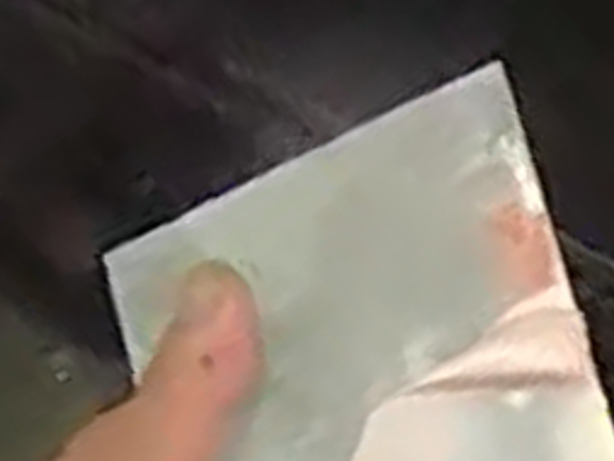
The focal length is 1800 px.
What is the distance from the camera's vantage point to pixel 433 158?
1.341ft

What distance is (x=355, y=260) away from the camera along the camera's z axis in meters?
0.407

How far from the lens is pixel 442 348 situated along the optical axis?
1.312 ft

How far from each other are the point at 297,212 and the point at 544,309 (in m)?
0.060

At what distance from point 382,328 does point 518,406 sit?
0.035 meters

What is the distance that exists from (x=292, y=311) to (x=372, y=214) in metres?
0.029

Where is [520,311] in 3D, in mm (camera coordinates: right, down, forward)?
(48, 18, 399)

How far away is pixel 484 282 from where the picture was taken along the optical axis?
1.318 ft

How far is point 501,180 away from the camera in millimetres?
405

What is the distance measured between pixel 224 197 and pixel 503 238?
2.52 inches

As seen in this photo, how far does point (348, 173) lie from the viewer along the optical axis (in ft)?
1.346

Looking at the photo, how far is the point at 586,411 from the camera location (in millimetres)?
393

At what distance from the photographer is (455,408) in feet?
1.298

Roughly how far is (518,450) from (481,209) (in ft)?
0.182

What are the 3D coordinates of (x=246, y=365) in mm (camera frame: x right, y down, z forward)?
(-13, 29, 383)

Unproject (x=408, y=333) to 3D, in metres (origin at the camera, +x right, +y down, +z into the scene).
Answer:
(0.023, 0.023, 0.401)

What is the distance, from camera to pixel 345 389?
0.399 meters

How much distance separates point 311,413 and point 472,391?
0.118 ft
